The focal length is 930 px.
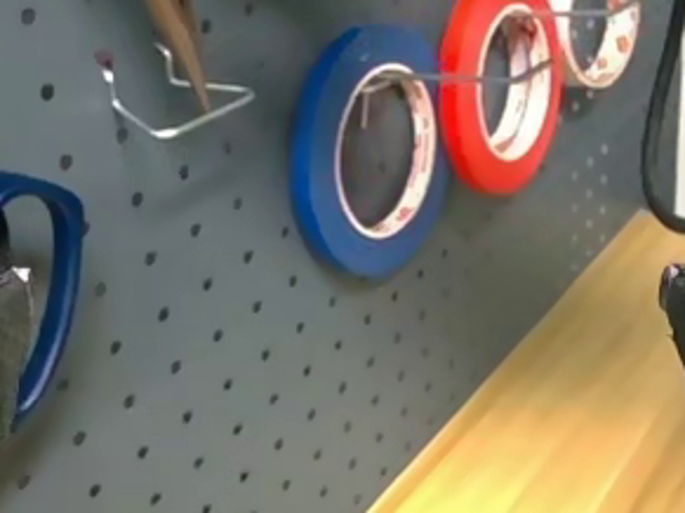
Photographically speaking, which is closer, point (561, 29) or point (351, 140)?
point (351, 140)

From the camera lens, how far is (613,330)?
1.961 ft

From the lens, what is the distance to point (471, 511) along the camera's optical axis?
0.481m

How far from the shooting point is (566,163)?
601 mm

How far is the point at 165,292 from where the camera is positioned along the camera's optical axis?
34.0 centimetres

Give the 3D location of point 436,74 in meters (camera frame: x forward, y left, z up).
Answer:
(0.430, -0.042, 0.084)

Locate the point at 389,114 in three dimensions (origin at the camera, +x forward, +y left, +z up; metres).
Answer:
(0.425, -0.020, 0.065)

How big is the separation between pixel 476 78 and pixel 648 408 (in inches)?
8.59

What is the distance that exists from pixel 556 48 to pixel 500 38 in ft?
0.178

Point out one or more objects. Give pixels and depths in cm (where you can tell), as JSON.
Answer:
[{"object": "bare wire hook", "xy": [175, 97]}, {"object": "blue roll", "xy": [356, 149], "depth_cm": 40.9}]

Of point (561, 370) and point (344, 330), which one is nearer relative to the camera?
point (344, 330)

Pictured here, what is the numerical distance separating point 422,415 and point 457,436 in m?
0.028

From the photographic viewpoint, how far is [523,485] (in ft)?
1.621

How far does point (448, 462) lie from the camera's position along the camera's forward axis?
51.4cm

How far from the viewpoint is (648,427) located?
1.714 ft

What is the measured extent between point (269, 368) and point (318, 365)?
3.5cm

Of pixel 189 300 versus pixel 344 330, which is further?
pixel 344 330

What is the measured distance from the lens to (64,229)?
25.9 cm
